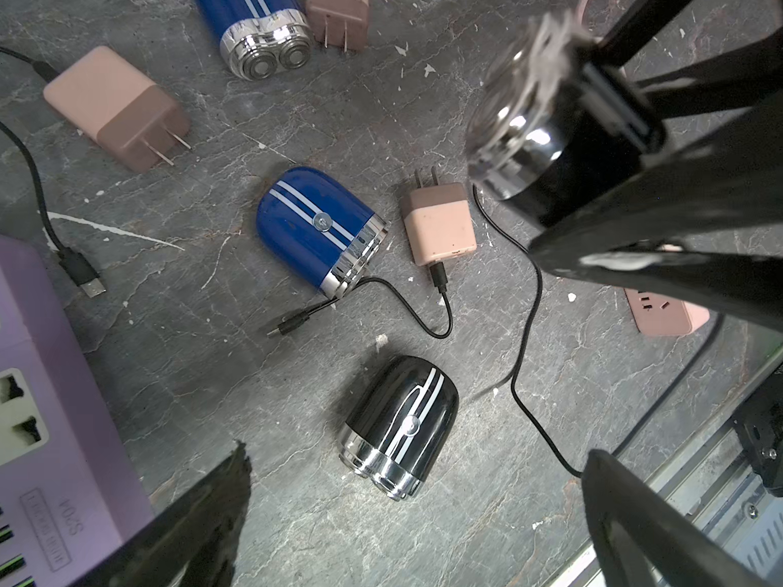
The black shaver @ <399, 422> has a width of 53 millimetres.
The estimated distance from the blue shaver @ <257, 22> to the black shaver @ <399, 422> is 229 millimetres.
